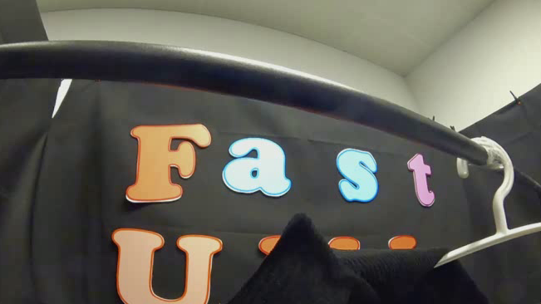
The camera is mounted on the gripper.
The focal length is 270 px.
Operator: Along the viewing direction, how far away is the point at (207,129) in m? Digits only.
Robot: 0.923
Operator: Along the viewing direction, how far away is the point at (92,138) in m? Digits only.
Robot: 0.756
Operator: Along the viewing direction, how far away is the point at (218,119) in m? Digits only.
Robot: 0.969
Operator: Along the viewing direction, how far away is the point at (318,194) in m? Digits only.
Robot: 0.860
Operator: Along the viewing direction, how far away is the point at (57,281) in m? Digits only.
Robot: 0.471
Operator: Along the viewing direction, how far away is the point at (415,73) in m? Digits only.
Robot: 2.336
